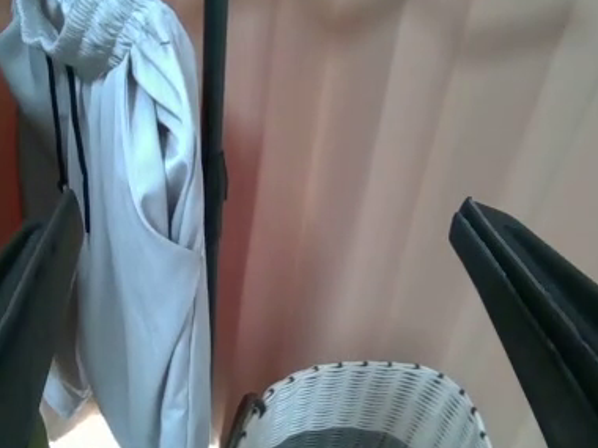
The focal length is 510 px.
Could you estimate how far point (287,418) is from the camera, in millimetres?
855 mm
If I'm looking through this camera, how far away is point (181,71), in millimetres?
311 mm
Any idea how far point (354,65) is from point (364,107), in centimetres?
5.9 cm
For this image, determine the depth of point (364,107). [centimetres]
67.9 cm
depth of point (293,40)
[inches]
24.1 in
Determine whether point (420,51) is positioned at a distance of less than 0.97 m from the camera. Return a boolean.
true
